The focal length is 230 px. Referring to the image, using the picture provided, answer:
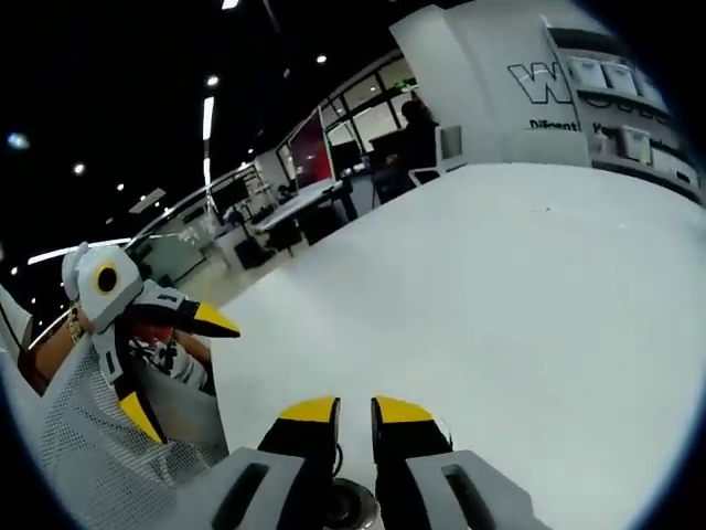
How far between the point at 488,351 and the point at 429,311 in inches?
3.20

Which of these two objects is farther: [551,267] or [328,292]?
[328,292]

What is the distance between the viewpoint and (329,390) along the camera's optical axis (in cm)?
19.9

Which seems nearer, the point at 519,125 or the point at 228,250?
the point at 519,125

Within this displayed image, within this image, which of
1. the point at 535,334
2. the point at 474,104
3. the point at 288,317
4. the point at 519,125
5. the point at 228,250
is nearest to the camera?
the point at 535,334

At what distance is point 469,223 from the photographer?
14.30 inches

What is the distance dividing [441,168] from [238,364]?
1.460m

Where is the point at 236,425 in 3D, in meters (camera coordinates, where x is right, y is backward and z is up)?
(-0.127, -0.190, -0.156)

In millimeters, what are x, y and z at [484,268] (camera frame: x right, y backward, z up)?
(155, -252, 13)

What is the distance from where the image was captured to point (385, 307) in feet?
0.887

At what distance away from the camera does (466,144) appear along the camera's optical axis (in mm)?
1310

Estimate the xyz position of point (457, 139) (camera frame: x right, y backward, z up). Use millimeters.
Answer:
(687, -1276, 950)

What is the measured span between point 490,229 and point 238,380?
42.3cm

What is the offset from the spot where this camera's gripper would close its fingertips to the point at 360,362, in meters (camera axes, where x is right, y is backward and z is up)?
(0.000, -0.089, -0.018)

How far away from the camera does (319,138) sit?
0.551 metres

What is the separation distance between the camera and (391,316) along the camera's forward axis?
0.833 ft

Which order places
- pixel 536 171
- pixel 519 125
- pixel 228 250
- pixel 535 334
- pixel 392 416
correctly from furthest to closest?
pixel 228 250, pixel 519 125, pixel 536 171, pixel 535 334, pixel 392 416

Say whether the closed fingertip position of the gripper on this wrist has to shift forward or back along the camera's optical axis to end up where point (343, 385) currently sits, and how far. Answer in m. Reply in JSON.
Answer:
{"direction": "forward", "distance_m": 0.072}

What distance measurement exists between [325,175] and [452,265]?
45.2cm

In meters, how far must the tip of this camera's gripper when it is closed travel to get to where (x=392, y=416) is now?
0.046

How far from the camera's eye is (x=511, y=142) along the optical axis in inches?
40.76

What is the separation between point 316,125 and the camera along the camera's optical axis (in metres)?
0.541

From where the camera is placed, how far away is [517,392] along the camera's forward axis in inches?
4.90

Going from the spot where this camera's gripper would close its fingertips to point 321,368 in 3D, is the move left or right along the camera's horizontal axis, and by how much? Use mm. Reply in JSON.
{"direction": "left", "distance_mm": 39}

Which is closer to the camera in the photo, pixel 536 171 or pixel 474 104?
pixel 536 171

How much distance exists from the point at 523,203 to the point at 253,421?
1.772 feet

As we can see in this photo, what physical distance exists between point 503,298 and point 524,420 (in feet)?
0.422
